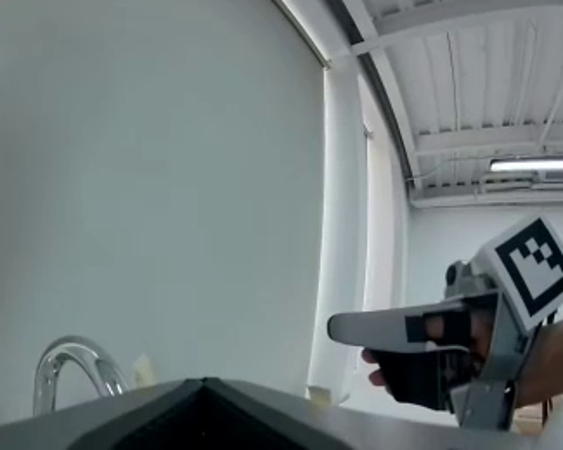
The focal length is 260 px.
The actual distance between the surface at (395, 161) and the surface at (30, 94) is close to 2.981 m.
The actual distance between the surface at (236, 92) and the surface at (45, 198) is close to 0.659 m.
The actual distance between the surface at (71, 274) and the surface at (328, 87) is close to 1.669 m.
